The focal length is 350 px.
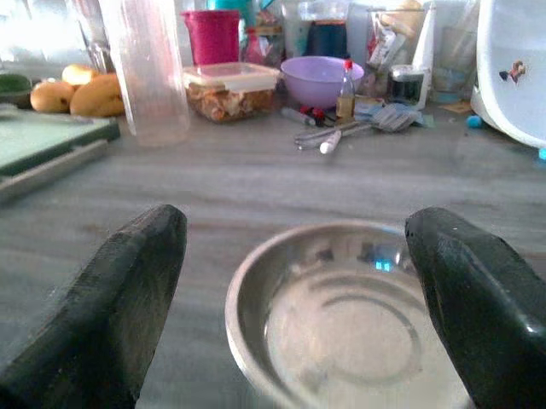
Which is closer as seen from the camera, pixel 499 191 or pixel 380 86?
pixel 499 191

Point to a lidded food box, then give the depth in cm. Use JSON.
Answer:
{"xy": [231, 89], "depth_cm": 49.1}

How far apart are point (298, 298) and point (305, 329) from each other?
23 millimetres

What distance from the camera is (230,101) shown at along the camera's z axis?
51.2 centimetres

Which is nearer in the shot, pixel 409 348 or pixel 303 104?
pixel 409 348

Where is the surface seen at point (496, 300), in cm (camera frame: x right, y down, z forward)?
(3.9, 1.7, 6.1)

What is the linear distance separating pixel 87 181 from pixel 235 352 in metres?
0.288

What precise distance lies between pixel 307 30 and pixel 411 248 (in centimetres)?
65.0

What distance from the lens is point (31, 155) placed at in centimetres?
37.5

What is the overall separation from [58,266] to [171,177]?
0.149m

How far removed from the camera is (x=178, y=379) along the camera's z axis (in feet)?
0.554

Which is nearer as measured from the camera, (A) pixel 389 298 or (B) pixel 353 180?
(A) pixel 389 298

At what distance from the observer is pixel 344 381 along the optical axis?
0.166 meters

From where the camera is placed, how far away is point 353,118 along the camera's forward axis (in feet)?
1.686

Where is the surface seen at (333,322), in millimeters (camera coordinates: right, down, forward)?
(34, 69, 197)

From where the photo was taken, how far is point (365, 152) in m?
0.418

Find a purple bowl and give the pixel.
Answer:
(322, 78)

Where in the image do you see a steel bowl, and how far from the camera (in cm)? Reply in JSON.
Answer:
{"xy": [342, 319], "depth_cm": 19.9}

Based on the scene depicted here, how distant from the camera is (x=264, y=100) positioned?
534 mm

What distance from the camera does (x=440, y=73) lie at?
609 mm
